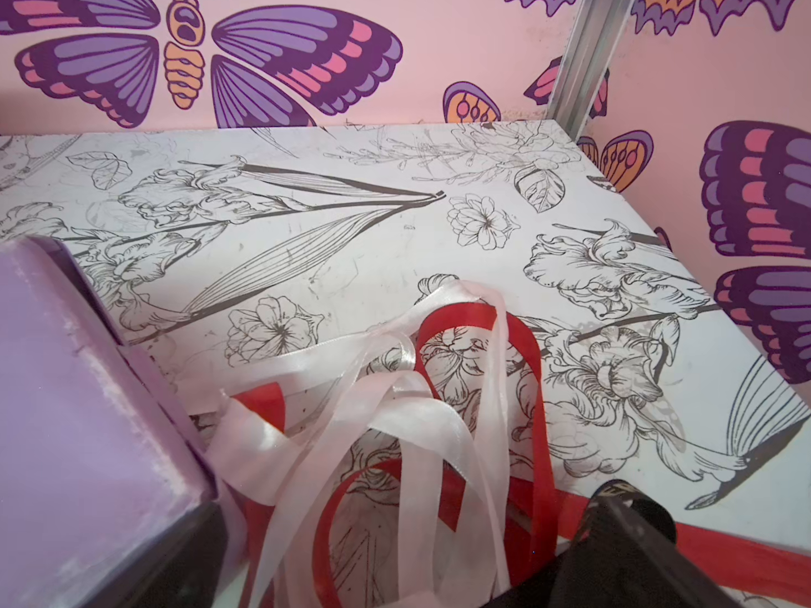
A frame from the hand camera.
Please report the distance between the fingertips and the lilac box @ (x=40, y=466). [metres]
0.092m

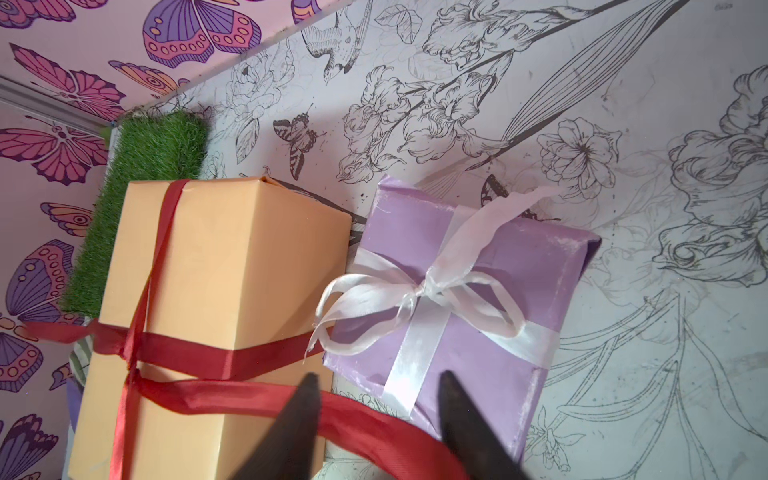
Please report the distance between the fingertips and the large peach-tan paper-wrapped box @ (x=257, y=247). [metres]
0.130m

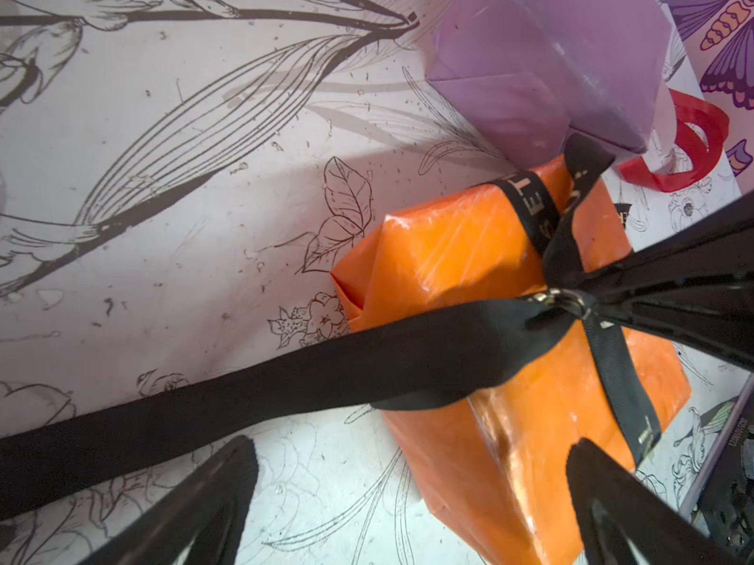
Please report the distance between the fingertips and the lilac gift box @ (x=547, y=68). [metres]
0.197m

